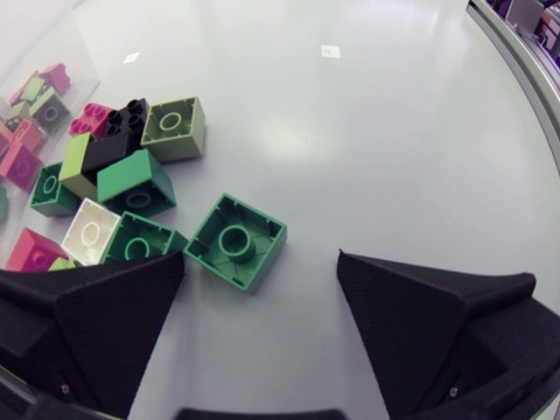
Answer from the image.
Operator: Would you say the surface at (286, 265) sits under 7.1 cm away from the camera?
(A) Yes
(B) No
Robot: B
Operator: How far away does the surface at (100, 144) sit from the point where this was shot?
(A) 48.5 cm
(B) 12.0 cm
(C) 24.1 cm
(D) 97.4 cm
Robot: B
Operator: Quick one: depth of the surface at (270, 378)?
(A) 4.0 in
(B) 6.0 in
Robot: A
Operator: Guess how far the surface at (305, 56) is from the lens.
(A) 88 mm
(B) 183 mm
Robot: B
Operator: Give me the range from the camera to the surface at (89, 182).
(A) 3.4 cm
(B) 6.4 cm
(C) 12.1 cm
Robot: C
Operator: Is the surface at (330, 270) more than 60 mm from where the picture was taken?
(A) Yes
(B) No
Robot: A
